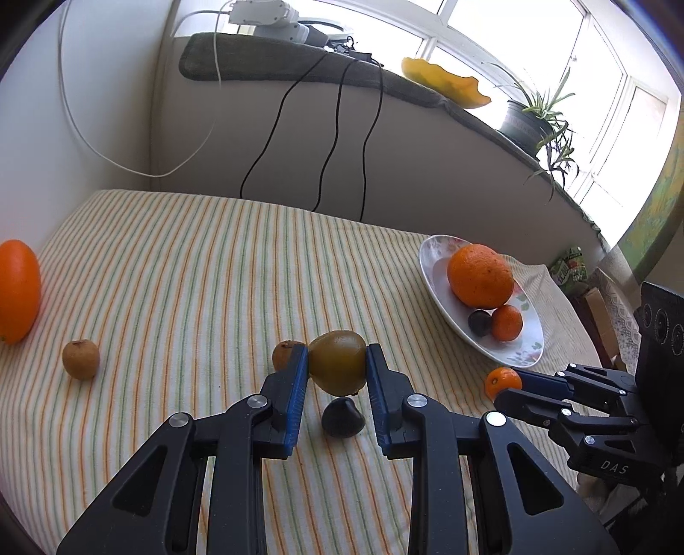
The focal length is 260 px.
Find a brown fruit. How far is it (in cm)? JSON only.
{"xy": [281, 347], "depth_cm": 14.5}
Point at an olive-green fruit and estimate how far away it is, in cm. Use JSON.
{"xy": [336, 353], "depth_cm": 11.1}
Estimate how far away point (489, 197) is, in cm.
49.0
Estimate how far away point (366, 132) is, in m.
0.361
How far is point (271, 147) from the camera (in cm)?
35.4
